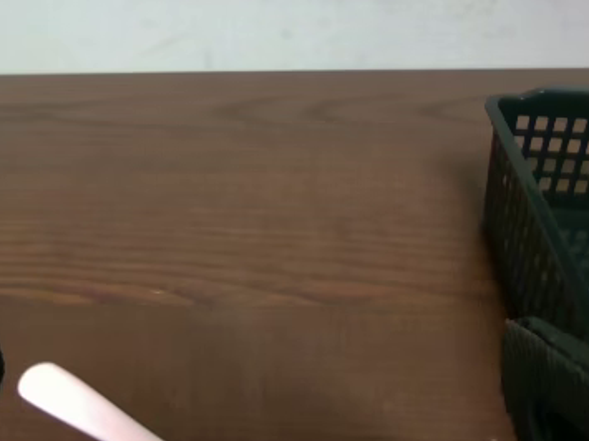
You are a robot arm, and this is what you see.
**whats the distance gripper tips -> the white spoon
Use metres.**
about 0.216 meters

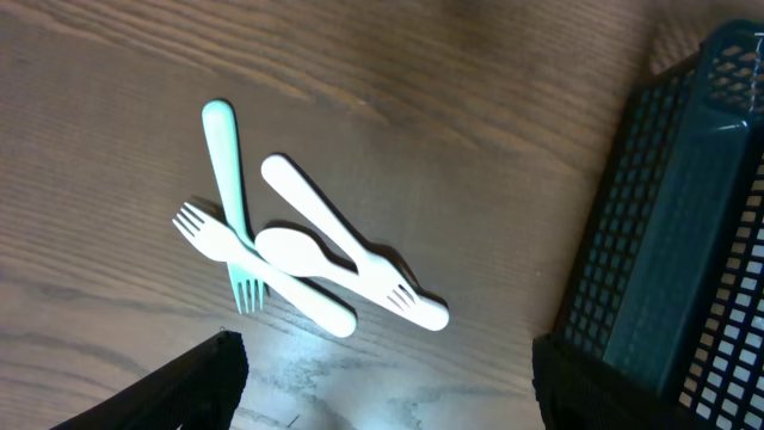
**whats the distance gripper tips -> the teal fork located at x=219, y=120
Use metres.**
about 0.251 meters

